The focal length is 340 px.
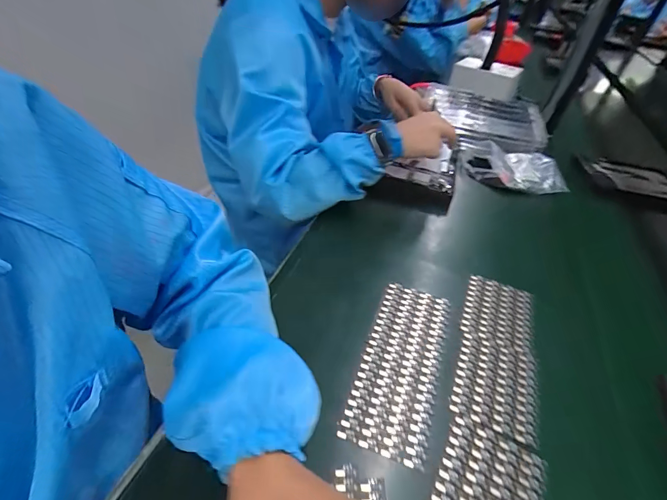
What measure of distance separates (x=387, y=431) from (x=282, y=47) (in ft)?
1.737

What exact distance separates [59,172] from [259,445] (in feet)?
0.653

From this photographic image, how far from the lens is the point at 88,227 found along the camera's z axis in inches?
8.19

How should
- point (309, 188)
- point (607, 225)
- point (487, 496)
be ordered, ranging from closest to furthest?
1. point (487, 496)
2. point (309, 188)
3. point (607, 225)

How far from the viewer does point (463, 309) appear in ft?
1.396

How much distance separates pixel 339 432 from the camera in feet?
1.005

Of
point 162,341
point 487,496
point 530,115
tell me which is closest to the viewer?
point 487,496

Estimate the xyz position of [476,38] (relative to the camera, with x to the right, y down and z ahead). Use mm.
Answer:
(753, -1114, 1807)

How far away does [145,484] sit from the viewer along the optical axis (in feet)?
0.907

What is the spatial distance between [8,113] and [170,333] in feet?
0.663

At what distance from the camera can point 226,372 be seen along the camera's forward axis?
23.9 cm

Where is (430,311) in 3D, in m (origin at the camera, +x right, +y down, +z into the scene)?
(0.119, 0.075, 0.419)

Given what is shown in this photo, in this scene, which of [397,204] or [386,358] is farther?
[397,204]

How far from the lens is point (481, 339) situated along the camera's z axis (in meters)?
0.392

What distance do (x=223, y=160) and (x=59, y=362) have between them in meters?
0.561

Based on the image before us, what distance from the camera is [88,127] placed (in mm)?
220

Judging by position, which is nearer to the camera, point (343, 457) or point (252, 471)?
point (252, 471)

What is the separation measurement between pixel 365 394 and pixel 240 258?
0.179m

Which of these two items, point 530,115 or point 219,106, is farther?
point 530,115

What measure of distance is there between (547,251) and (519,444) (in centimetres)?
67.1

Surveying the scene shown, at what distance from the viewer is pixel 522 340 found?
39.3 centimetres

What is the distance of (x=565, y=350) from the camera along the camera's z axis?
14.99 inches

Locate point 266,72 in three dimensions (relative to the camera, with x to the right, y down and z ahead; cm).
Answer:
(-10.2, -27.1, 52.5)
